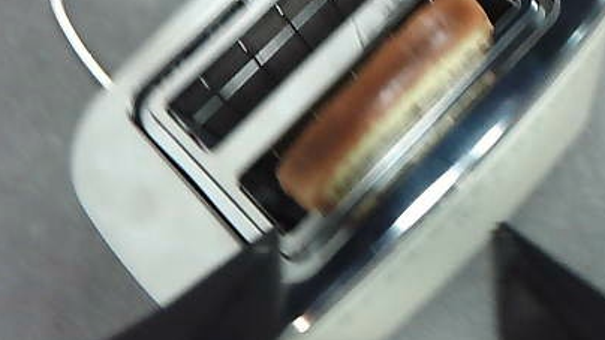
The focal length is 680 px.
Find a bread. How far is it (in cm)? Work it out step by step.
Position in the image: (444, 38)
Edges: (288, 193), (478, 5)
Size in pixels = √((478 − 288)² + (193 − 5)²) = 267 px
Actual size ≈ 10.2 cm
Distance from the camera = focal length × actual size / size in pixels = 680 × 10.2 / 267 = 26.0 cm
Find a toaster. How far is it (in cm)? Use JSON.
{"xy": [184, 135], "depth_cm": 29.9}
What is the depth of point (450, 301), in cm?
42.8
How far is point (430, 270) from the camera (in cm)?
35.3
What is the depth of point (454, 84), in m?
0.28
